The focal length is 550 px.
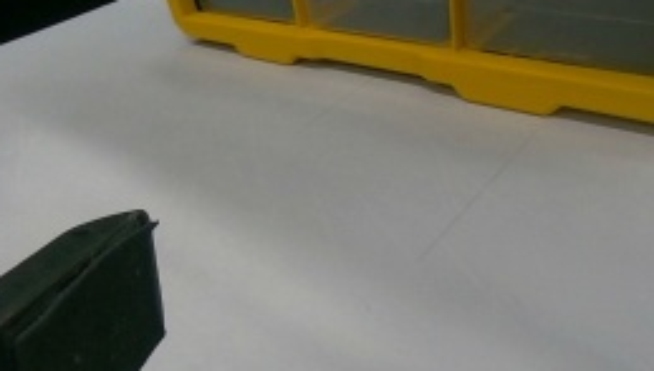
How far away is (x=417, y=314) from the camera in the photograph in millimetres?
193

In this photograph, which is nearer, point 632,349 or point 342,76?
point 632,349

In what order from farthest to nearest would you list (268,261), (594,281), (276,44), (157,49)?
(157,49) > (276,44) > (268,261) > (594,281)

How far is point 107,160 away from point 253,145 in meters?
0.09

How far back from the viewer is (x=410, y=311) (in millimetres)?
195

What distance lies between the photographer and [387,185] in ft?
0.85

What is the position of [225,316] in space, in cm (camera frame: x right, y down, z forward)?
(-3.8, 5.0, 21.0)

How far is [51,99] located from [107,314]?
1.264 ft

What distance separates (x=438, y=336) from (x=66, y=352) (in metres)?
0.14

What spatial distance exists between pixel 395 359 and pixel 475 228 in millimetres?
72

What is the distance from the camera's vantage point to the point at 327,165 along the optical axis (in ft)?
0.94

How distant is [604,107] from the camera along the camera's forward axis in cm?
25.8

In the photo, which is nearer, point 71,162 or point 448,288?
point 448,288

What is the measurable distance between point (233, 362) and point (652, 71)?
8.85 inches

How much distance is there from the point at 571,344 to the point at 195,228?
0.17 meters

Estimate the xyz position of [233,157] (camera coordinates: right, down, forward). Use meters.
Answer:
(-0.050, -0.015, 0.307)

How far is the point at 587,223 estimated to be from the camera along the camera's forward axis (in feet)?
0.70

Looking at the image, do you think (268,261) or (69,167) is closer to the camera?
(268,261)

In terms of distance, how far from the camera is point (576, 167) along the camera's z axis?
24.6 cm

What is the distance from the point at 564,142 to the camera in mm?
264

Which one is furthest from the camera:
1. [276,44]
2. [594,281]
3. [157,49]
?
[157,49]

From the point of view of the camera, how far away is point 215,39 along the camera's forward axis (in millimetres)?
444

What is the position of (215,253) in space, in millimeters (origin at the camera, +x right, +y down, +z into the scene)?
(-47, 30, 242)
